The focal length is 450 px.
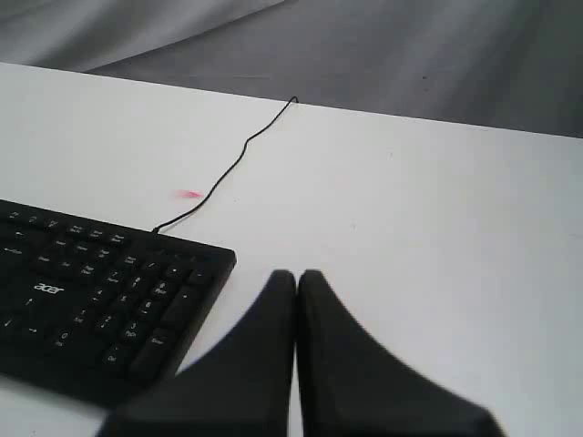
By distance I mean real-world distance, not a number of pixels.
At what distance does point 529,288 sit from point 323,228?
0.609ft

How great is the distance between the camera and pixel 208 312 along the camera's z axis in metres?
0.34

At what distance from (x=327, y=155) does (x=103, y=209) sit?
269 mm

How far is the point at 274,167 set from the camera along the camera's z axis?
534 millimetres

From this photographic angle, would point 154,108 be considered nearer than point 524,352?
No

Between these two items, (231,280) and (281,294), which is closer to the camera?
(281,294)

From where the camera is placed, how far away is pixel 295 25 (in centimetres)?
113.6

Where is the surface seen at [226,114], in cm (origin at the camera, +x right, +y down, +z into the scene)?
(-9.4, -12.5, 65.2)

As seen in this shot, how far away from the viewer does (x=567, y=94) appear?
111.9 cm

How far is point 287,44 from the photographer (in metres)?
1.17

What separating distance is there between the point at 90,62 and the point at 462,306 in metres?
1.25

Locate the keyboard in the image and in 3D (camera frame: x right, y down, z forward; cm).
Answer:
[101, 291], at (-13.5, 6.5, 32.3)

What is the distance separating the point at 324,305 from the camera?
95 millimetres

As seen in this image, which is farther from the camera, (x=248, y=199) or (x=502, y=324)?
(x=248, y=199)

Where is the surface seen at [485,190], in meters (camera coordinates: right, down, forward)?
(0.223, -0.011, 0.516)

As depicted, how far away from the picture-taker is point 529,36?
1064mm

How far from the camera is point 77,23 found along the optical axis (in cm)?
122.2

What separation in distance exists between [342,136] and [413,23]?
24.56 inches
